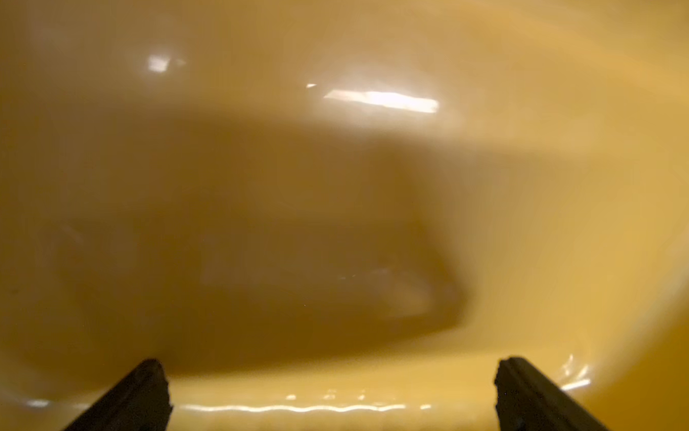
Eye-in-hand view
1. between point (x=258, y=25) and point (x=446, y=404) which is further from camera
I'd go with point (x=446, y=404).
2. How far is point (x=296, y=325) from me, looking through this camera in m?
About 0.105 m from the camera.
3. Quick sanity check: point (x=226, y=10) more than 0.041 m out from the camera?
yes
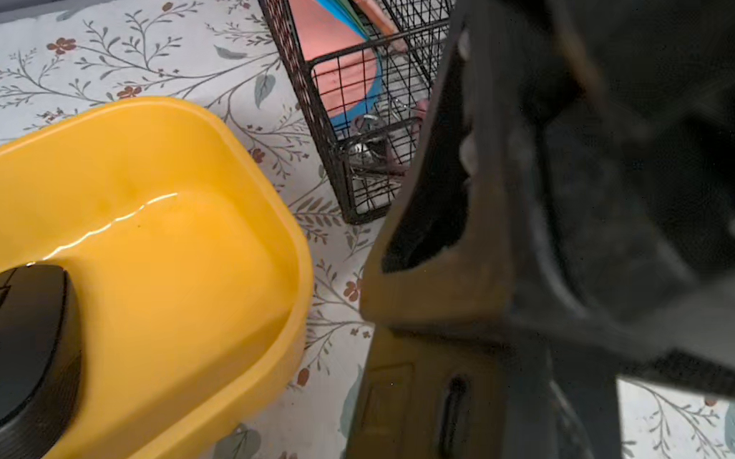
4. How far is point (x=36, y=408) from me, looking through this camera in m?
About 0.221 m from the camera.
5. Quick sanity check: point (x=79, y=320) more than 0.1 m out from the camera?
yes
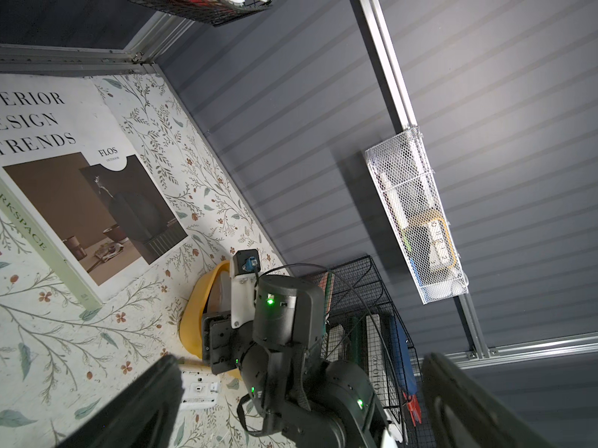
6. How far is point (x=26, y=392) from me, looking through this camera in m?
About 0.256 m from the camera.
7. Quick sanity check: point (x=398, y=354) more than 0.4 m out from the camera?
yes
